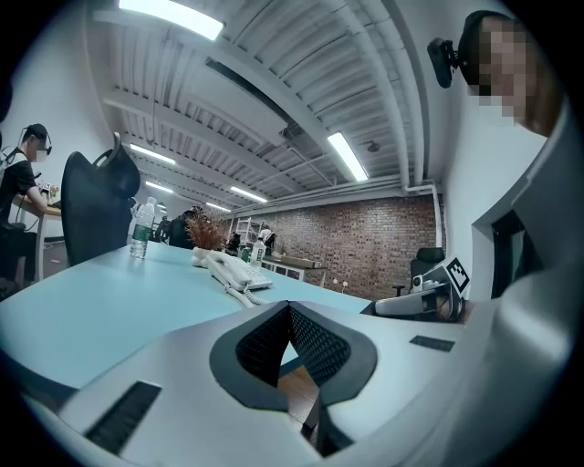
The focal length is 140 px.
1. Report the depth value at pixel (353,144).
2.13 metres.
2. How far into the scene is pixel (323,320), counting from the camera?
0.07 metres.
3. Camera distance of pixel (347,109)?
1.52 metres.
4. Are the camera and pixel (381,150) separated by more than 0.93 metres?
Yes.
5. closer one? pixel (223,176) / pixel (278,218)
Pixel (223,176).
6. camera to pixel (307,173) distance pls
3.31 metres.
